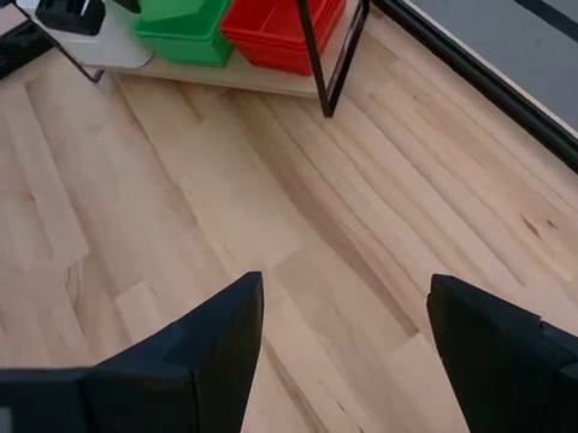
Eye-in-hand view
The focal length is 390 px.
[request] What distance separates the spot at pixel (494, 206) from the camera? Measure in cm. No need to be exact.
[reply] approximately 42 cm
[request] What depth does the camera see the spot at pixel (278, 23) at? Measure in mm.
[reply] approximately 540 mm
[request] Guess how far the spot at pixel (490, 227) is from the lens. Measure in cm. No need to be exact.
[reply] approximately 41 cm
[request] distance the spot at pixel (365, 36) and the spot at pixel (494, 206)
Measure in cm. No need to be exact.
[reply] approximately 31 cm
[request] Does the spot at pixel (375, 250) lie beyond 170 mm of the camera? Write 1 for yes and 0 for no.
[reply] 1
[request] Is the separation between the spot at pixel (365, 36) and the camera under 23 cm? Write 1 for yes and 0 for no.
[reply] 0
